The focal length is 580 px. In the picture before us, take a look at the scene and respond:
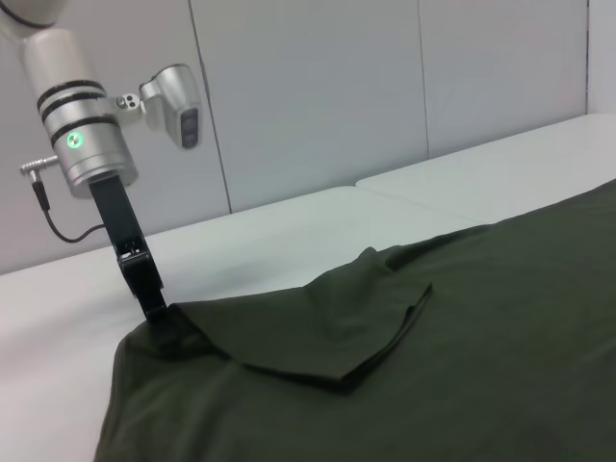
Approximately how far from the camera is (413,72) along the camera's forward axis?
103.0cm

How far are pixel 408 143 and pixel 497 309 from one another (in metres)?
0.615

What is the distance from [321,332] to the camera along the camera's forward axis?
0.492 m

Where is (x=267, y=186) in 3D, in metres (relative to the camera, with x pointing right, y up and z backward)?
(-0.076, 0.078, -0.956)

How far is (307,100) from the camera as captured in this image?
0.952 metres

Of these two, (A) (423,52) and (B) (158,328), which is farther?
(A) (423,52)

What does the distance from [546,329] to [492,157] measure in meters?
0.623

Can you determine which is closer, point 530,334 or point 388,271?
point 530,334

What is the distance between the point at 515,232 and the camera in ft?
2.170

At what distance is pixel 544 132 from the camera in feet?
3.775

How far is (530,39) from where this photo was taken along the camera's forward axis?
1127mm

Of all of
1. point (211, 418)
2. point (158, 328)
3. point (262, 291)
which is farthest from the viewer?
point (262, 291)

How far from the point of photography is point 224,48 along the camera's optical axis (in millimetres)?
875

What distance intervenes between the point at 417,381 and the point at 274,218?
0.494m

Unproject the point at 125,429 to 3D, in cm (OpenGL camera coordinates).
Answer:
(-13.1, -13.7, -41.0)

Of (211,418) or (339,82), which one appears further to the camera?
(339,82)

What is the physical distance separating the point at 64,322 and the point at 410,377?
15.56 inches

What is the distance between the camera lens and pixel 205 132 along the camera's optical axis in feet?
2.925

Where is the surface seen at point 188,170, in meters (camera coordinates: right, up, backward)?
(-0.191, 0.096, -0.893)

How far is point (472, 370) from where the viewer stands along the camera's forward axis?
0.414 metres

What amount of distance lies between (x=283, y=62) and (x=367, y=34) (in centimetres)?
15.8

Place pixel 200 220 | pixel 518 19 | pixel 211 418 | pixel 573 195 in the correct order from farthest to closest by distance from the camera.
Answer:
pixel 518 19 → pixel 200 220 → pixel 573 195 → pixel 211 418

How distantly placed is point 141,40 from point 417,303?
56.0 cm
